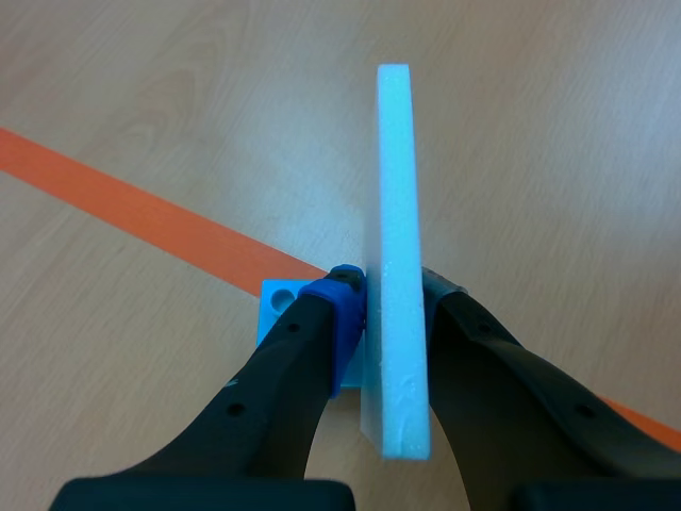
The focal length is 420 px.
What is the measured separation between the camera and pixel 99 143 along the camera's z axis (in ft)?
0.706

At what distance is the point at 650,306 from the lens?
0.140m

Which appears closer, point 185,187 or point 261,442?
point 261,442

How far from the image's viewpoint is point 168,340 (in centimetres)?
17.0

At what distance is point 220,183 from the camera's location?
191 mm

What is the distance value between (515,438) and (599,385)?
0.261 ft

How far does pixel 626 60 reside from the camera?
171mm

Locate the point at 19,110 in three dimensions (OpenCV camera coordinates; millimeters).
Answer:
(-186, -88, 237)

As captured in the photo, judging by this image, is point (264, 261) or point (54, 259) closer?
point (264, 261)

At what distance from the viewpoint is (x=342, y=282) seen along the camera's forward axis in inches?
4.56

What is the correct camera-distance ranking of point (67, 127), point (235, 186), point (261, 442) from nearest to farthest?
point (261, 442), point (235, 186), point (67, 127)

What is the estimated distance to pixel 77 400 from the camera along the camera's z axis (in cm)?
16.9

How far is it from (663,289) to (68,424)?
0.748 feet

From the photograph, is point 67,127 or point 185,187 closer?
point 185,187

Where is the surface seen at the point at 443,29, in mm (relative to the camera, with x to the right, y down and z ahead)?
(47, -110, 195)

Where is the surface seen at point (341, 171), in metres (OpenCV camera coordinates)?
(-0.001, -0.039, 0.181)

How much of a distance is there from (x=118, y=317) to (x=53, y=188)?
0.086m

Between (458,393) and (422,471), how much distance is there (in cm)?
5.6

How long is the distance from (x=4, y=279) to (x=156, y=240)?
8.1cm

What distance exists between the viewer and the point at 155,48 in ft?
0.760

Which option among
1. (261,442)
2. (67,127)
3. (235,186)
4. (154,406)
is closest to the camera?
(261,442)

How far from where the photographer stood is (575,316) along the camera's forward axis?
5.63 inches

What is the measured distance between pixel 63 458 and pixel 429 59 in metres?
0.228
